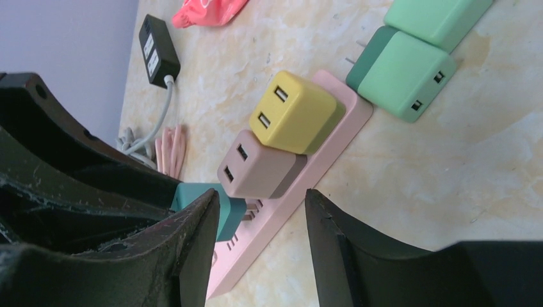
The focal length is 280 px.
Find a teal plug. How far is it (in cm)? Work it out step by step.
Position in the image: (402, 71)
Edge pixels: (364, 49), (436, 95)
Size in pixels = √((436 − 364)² + (95 − 49)²) = 85 px
True size ≈ 4.9 cm
Depth = focal length × true size ÷ size in pixels = 280 × 4.9 ÷ 85 = 16.1 cm
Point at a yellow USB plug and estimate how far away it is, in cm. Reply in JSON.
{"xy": [298, 113], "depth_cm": 15.0}
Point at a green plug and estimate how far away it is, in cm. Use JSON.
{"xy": [438, 20], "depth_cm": 14.1}
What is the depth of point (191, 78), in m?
0.40
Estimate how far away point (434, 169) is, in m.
0.16
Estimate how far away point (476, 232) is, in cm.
13.9
